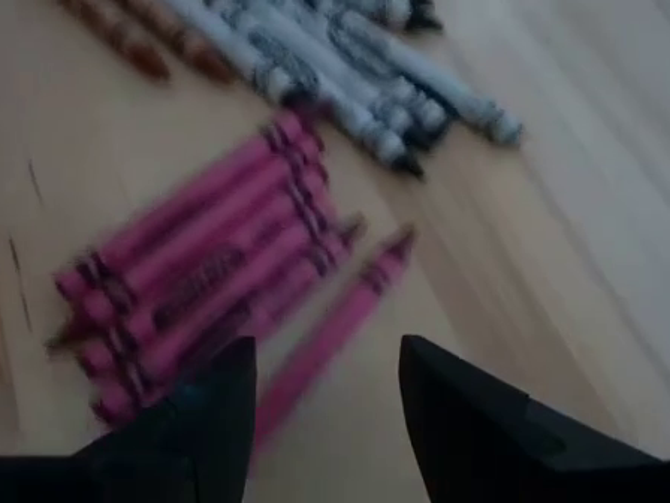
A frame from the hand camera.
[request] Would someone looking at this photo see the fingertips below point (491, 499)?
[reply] nope
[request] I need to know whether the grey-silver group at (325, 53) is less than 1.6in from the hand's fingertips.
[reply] nope
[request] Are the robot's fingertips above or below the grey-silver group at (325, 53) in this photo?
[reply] below
